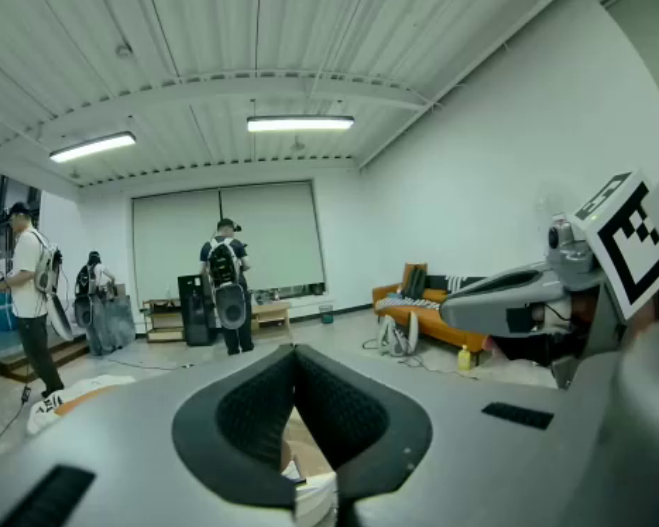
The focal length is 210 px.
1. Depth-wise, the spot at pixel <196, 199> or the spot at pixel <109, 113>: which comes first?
spot at pixel <109, 113>
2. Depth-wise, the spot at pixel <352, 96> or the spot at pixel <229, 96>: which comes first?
spot at pixel <229, 96>
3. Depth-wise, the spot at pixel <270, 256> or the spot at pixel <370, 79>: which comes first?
spot at pixel <370, 79>
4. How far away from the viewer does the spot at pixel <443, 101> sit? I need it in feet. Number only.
7.0
